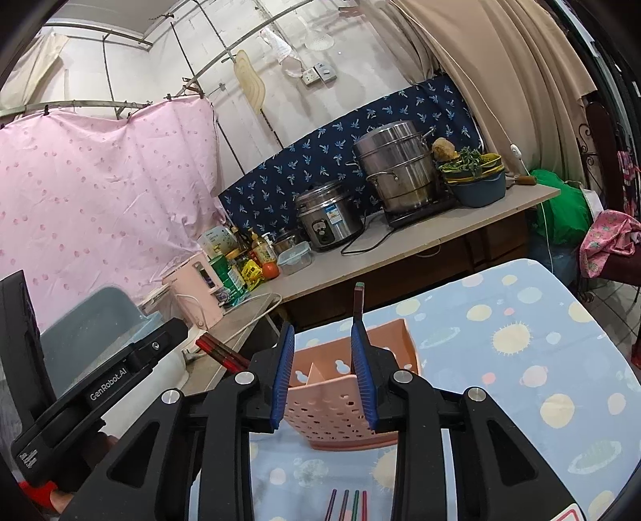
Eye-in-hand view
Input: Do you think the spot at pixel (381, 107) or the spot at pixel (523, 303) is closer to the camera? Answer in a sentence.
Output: Depth-wise, of the spot at pixel (381, 107) and the spot at pixel (523, 303), the nearer is the spot at pixel (523, 303).
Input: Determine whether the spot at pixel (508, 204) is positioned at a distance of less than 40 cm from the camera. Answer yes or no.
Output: no
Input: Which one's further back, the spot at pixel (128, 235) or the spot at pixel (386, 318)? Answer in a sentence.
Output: Between the spot at pixel (386, 318) and the spot at pixel (128, 235), the one that lies farther from the camera is the spot at pixel (128, 235).
